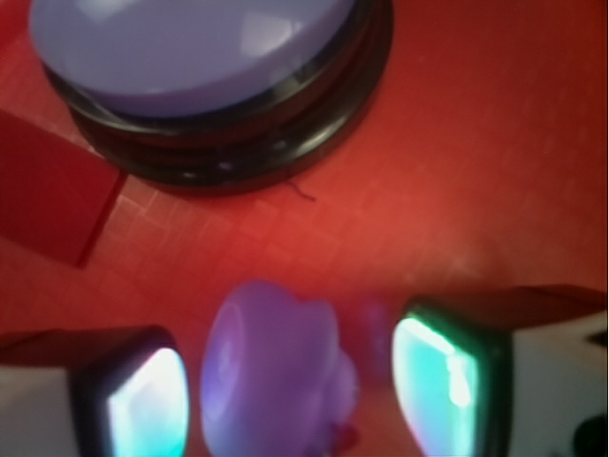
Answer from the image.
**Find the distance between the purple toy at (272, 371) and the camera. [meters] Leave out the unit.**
0.046

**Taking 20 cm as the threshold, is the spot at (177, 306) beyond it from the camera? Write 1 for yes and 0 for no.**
0

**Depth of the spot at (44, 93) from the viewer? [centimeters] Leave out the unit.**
8.6

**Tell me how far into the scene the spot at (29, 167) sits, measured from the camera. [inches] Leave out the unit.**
3.0

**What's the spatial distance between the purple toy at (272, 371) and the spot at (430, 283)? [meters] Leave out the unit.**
0.042

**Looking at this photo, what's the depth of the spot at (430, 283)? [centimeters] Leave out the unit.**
6.9

